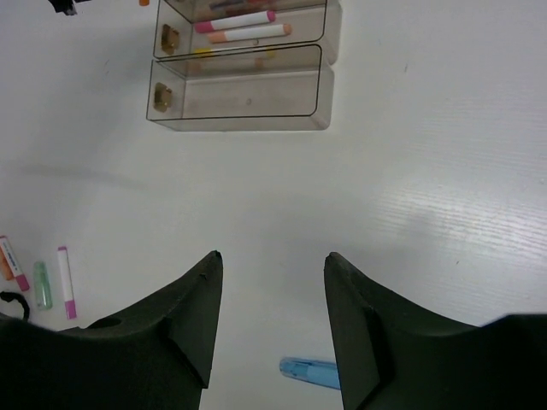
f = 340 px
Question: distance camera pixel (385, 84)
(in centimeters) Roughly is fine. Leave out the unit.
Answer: 38

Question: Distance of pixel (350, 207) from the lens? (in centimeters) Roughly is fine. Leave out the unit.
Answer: 39

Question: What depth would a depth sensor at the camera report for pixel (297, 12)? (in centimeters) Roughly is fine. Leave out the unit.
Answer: 42

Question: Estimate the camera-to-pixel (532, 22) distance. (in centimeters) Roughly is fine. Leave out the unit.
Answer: 33

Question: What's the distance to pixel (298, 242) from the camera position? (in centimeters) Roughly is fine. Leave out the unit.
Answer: 41

